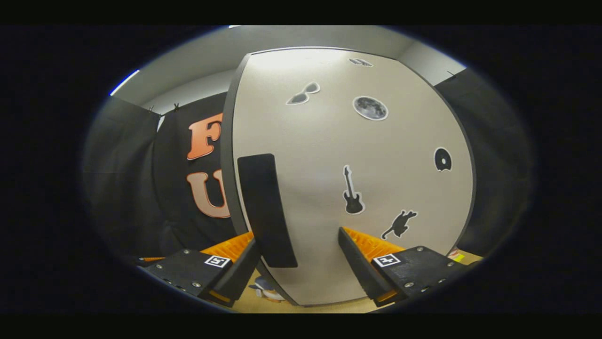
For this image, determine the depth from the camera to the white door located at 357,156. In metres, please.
0.154
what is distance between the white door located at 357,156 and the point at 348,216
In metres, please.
0.075
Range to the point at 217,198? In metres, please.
0.718
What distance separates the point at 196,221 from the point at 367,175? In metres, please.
1.042
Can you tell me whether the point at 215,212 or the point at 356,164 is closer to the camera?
point at 356,164
